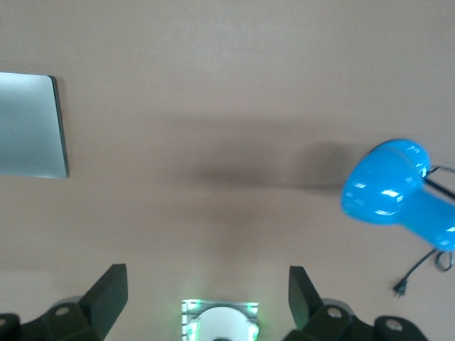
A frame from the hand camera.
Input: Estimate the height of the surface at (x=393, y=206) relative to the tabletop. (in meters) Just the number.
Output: 0.25
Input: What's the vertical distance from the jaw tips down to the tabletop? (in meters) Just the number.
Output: 0.42
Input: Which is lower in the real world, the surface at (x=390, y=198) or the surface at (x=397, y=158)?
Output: surface at (x=397, y=158)
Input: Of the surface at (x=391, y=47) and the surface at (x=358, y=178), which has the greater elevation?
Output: surface at (x=358, y=178)
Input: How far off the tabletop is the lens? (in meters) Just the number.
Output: 0.55
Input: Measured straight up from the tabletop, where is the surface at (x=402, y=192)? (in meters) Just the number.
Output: 0.25
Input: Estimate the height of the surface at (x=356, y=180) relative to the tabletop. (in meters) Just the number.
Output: 0.22
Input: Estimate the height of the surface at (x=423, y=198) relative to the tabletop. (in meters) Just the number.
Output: 0.26
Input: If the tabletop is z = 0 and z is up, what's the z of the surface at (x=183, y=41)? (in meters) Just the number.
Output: 0.00
